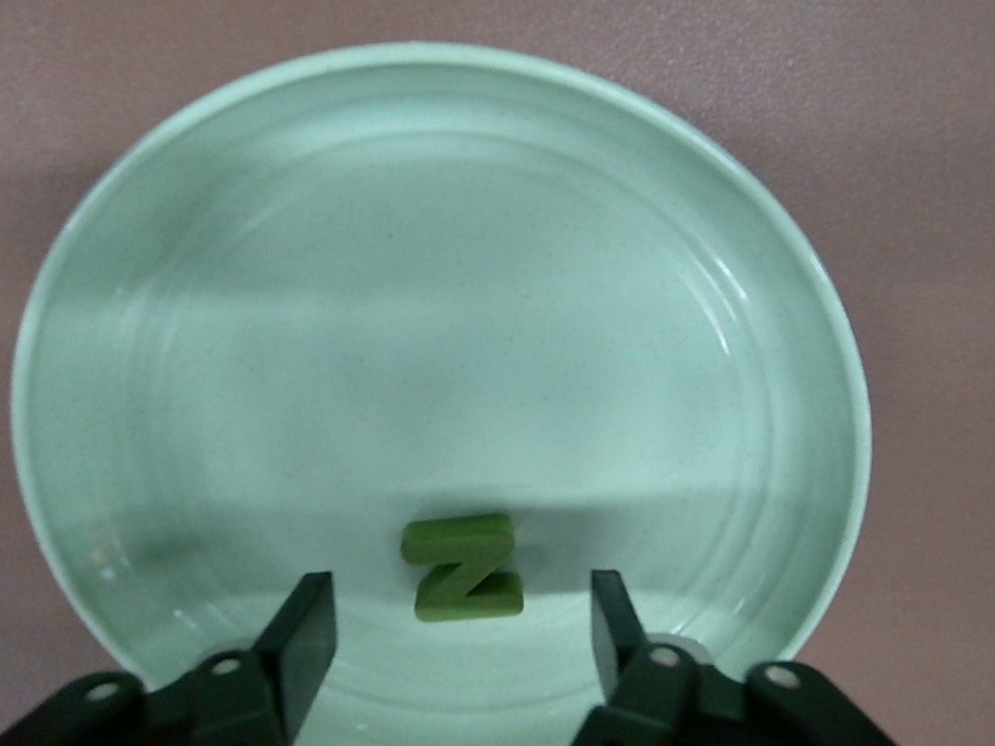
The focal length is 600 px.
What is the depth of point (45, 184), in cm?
14.2
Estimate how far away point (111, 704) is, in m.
0.10
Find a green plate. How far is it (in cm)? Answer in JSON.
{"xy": [467, 278], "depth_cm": 14.4}
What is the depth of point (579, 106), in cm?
11.6
